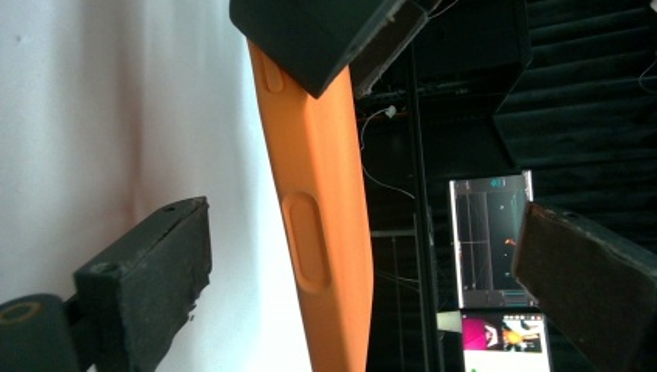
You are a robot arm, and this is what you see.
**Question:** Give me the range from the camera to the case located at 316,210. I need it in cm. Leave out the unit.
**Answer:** 7.2

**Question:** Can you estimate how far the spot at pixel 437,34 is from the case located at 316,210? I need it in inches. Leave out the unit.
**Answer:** 54.3

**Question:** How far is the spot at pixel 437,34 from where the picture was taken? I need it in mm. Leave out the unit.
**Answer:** 1258

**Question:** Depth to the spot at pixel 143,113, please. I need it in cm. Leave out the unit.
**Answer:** 13.4

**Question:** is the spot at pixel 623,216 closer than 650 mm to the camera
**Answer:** no

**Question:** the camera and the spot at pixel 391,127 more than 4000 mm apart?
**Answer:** no

